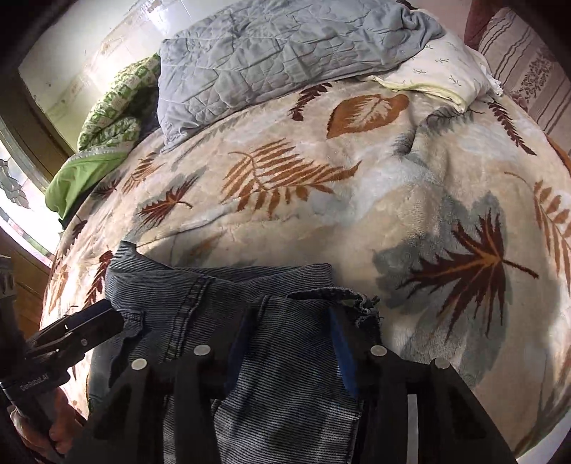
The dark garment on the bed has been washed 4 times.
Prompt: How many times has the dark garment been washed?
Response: The dark garment has been washed 4 times.

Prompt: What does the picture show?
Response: A dark garment, seemingly denim, lies on a leaf-patterned bed cover with folded fabric and pillows behind it, and black gripper fingers are in front.

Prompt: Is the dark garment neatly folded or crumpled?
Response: Crumpled

Prompt: Next, the distance between the pants located at (x=221, y=296) and the spot at (x=219, y=116).
Response: 42.3 centimeters

Prompt: Does the gap between the lens and the pants located at (x=221, y=296) exceed 7 centimeters?
Response: yes

Prompt: How far is the spot at (x=219, y=116) from where the picture was taken?
Response: 38.4 centimeters

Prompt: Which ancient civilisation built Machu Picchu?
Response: Machu Picchu was built by the Inca.

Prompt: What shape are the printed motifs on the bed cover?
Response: Leaf-shaped

